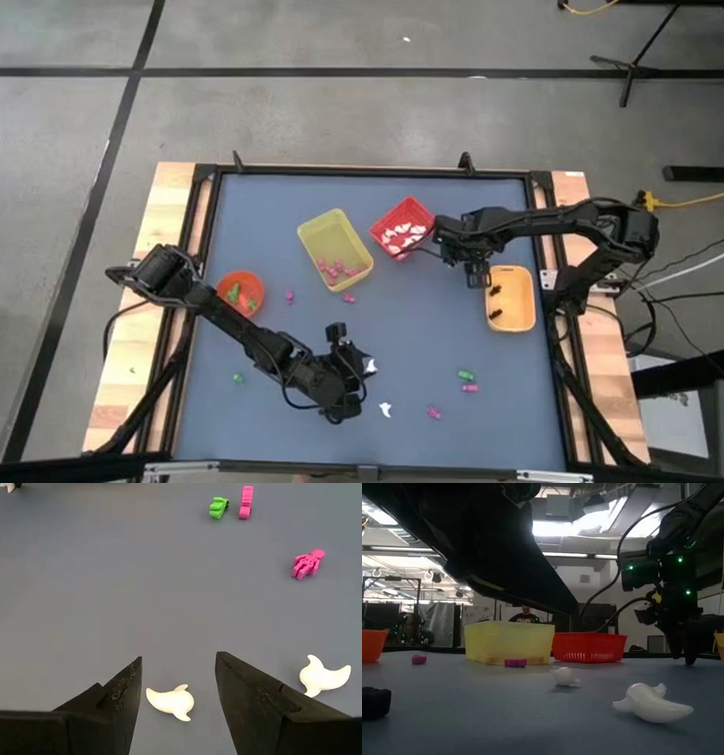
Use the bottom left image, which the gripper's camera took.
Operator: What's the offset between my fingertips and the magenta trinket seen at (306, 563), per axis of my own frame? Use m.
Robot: Head 0.121 metres right, 0.032 metres up and 0.112 metres forward.
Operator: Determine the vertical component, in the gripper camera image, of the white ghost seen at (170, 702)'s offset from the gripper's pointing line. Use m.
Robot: Target offset 0.042 metres down.
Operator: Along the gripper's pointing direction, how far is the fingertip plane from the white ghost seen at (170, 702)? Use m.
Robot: 0.026 metres.
